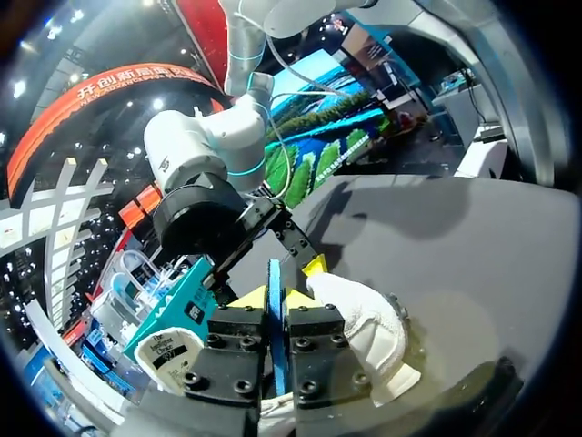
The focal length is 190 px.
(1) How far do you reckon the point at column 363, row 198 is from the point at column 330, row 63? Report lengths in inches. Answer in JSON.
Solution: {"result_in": 90.3}
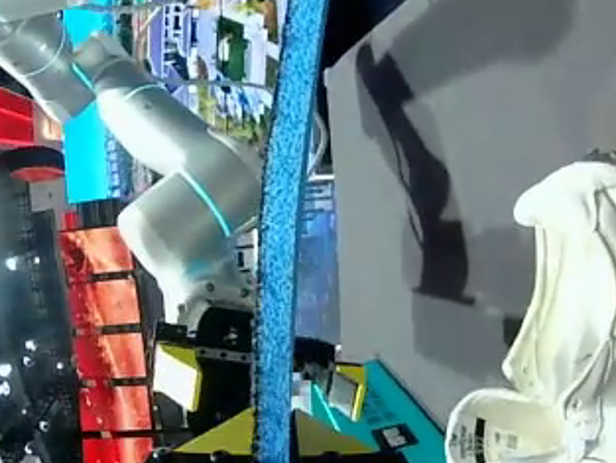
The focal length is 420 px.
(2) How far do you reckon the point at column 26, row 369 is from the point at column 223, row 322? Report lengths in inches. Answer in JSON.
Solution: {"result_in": 270.5}
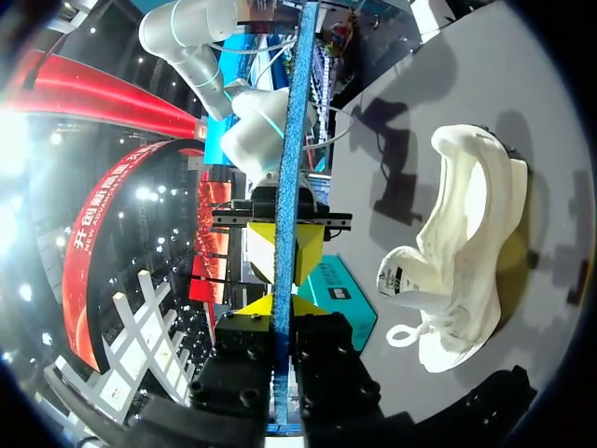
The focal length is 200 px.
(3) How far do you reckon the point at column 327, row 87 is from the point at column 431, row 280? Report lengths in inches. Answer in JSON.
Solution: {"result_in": 98.2}
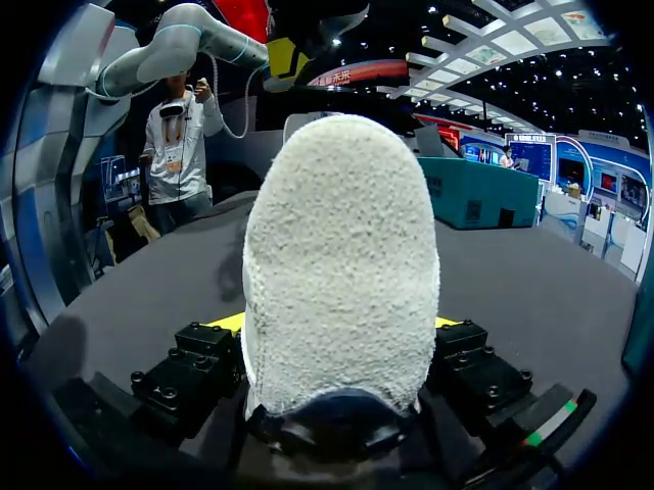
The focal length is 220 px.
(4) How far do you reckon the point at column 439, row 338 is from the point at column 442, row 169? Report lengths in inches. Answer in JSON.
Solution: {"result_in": 17.5}
